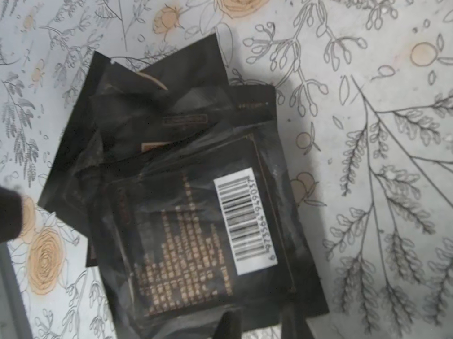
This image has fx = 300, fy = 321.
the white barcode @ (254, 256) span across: 1.6 cm
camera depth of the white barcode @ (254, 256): 11.5 cm
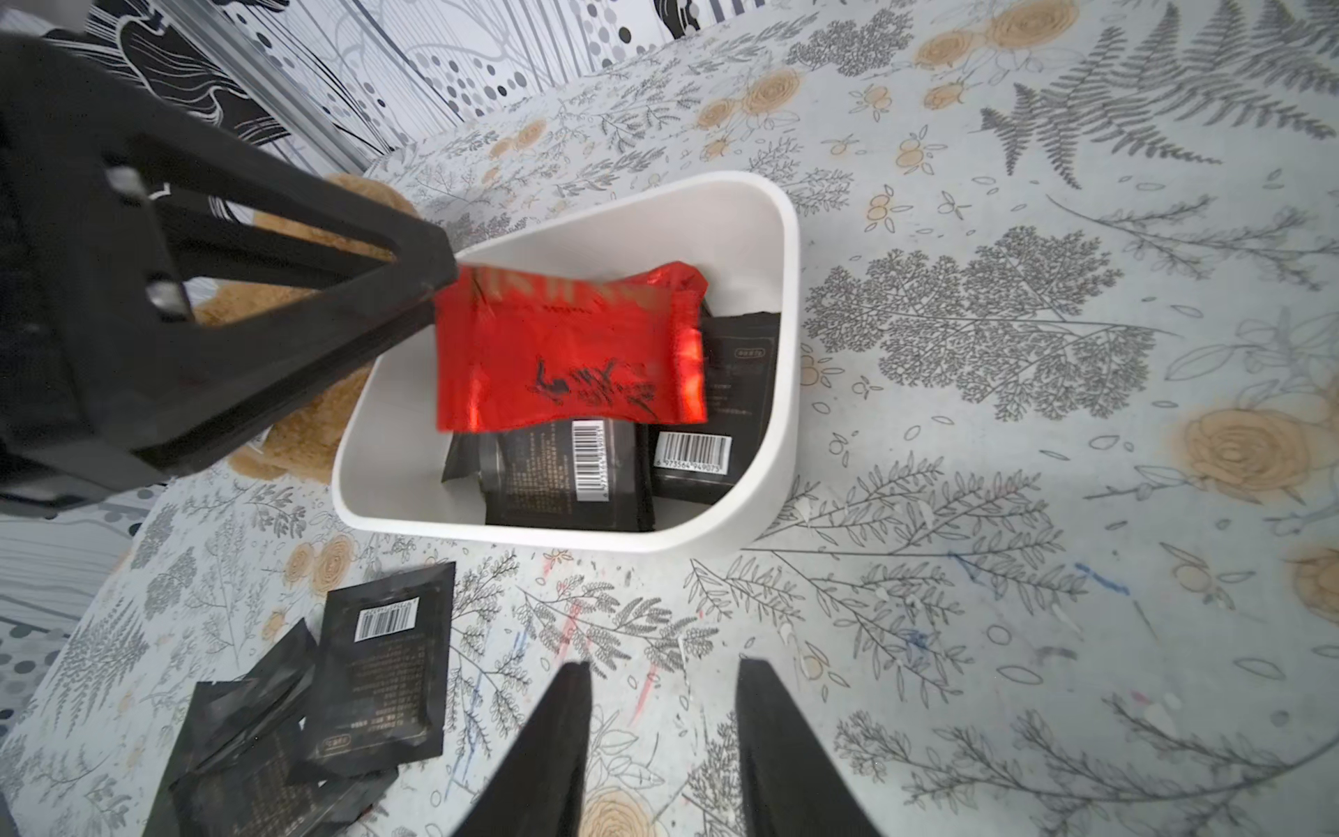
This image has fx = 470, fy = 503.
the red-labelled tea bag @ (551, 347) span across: 5.0 cm
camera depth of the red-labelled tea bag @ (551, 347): 17.5 cm
